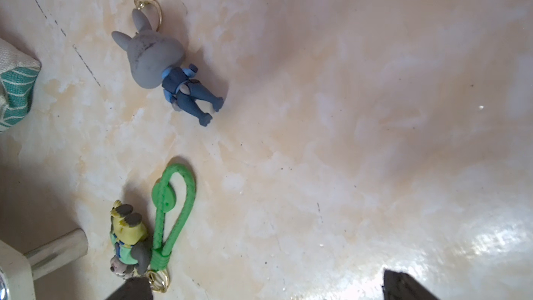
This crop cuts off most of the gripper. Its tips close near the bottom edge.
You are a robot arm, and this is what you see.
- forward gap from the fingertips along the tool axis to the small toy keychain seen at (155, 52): 9.2 cm
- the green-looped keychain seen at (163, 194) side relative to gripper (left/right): left
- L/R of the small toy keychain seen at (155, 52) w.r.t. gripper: left
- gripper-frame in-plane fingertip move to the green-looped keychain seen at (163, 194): left 8.0 cm, down 2.8 cm
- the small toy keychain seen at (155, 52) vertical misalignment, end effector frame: up 6.9 cm
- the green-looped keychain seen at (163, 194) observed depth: 19.6 cm
